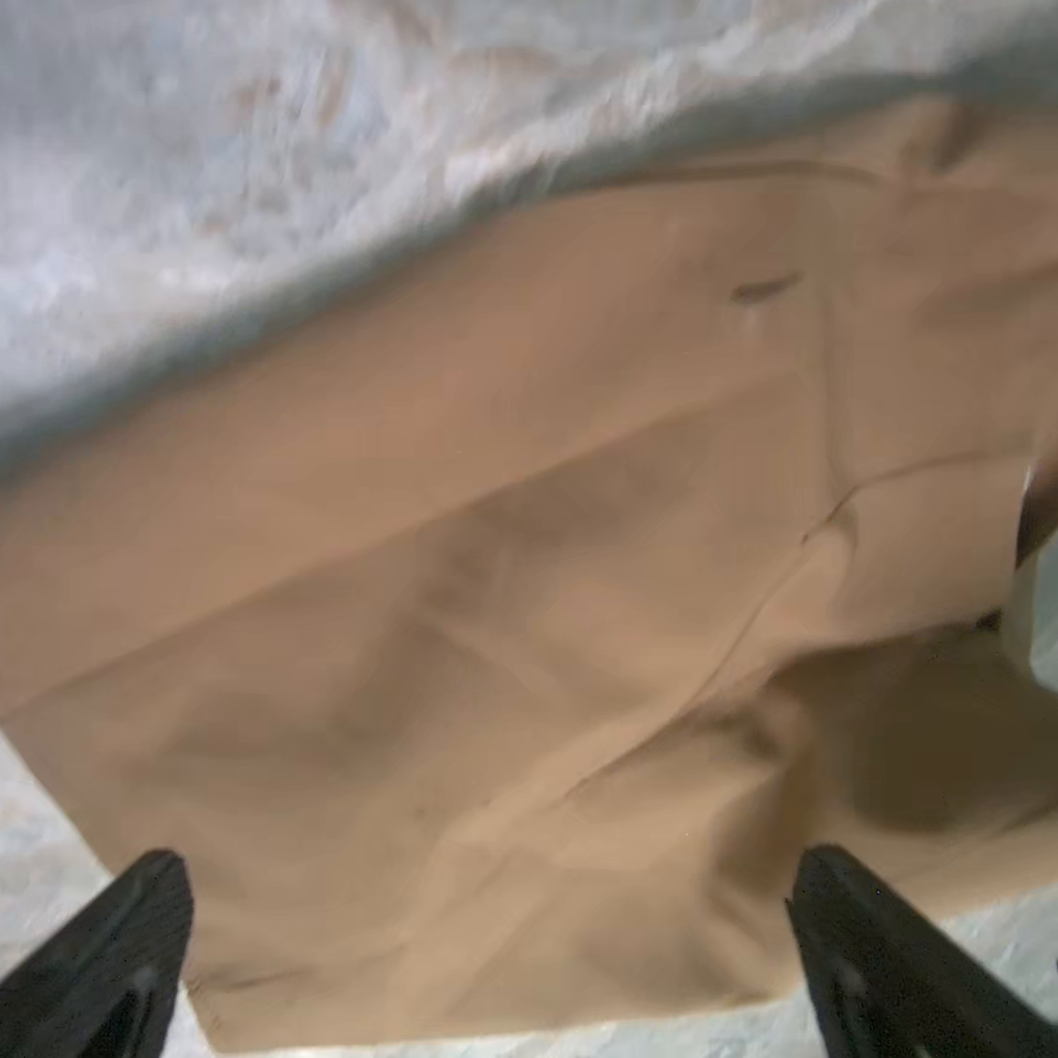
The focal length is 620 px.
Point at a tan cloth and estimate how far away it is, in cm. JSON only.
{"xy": [480, 621], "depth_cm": 21.0}
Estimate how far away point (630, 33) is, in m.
0.180
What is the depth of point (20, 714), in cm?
19.9
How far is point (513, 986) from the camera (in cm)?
27.2
